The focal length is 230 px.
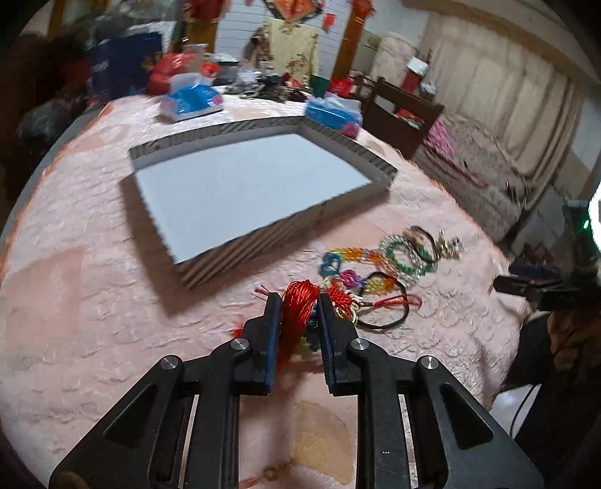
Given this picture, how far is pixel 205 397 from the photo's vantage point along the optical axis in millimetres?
50

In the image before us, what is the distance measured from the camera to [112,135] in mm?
321

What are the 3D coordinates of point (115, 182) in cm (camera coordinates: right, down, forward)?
(-24.8, -8.6, 23.4)

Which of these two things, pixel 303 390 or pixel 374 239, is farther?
pixel 374 239

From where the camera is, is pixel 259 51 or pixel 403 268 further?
pixel 259 51

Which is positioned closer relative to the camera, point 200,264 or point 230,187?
point 200,264

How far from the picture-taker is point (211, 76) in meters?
0.62

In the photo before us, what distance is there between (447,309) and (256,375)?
0.764ft

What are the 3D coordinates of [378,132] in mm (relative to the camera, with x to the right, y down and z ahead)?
(377, -525, 930)

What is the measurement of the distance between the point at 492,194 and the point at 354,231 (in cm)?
249.4

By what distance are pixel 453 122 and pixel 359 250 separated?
3.43m

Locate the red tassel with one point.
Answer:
(297,305)

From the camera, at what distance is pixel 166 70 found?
0.49 metres

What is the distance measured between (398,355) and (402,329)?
0.087 feet

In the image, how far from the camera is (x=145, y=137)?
32.8 centimetres

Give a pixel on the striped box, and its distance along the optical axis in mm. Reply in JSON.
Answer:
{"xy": [263, 246], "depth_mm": 200}

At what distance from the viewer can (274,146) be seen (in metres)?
0.36

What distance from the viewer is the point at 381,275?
0.729 feet

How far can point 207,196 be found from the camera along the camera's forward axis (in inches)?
9.64
